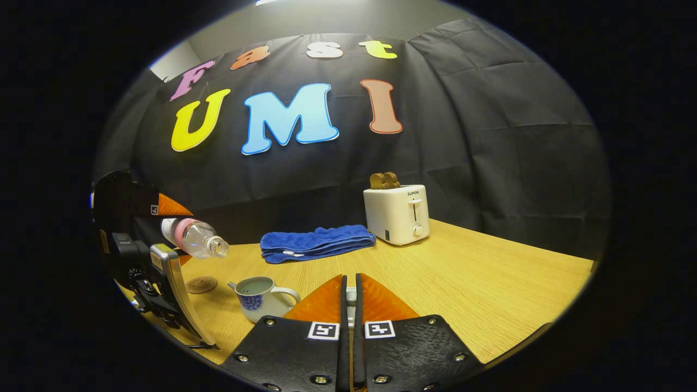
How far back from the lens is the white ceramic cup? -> 0.153 m
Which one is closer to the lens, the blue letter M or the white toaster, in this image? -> the white toaster
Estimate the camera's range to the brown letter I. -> 0.648 m
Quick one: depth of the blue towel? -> 0.428 m
